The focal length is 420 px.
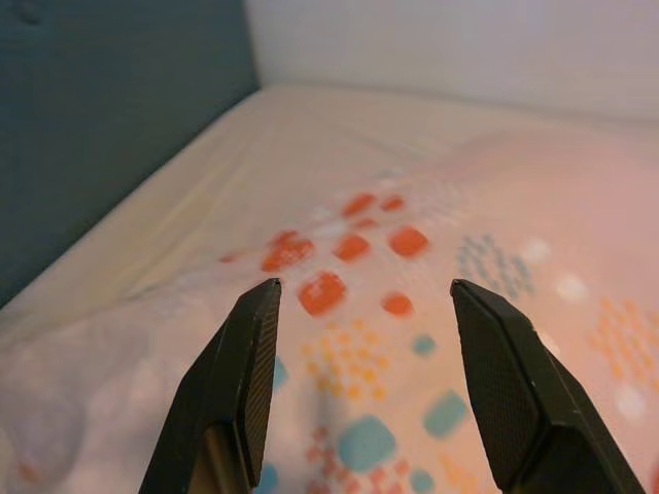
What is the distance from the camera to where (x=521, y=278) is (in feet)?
0.926

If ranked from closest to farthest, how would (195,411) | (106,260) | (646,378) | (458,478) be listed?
1. (195,411)
2. (458,478)
3. (646,378)
4. (106,260)

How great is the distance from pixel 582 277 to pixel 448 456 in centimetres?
15.8

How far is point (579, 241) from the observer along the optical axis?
30.3 centimetres

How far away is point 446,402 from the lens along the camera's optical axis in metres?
0.230

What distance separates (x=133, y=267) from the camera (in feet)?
1.636

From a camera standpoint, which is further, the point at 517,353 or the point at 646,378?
the point at 646,378

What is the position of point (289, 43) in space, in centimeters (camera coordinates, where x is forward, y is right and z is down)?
(81.9, -8.1, -39.7)

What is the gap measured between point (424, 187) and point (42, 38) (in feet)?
1.429

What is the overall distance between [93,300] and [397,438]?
1.271 feet

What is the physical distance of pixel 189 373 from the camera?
0.077 m

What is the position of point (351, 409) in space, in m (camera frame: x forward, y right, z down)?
(0.230, 0.012, 0.092)

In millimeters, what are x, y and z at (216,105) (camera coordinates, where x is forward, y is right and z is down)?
(776, -214, -259)

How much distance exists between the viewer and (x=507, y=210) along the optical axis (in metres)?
0.326

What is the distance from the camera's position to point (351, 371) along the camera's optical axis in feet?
0.801

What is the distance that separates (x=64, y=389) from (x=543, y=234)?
13.95 inches

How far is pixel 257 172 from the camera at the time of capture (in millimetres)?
651

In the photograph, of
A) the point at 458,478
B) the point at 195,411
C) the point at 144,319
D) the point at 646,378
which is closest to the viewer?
the point at 195,411

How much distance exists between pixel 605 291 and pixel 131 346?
1.067 ft

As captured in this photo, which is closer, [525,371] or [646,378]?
[525,371]

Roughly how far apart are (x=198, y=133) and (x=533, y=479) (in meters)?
0.763

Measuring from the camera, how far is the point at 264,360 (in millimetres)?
86

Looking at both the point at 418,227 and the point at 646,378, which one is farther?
the point at 418,227
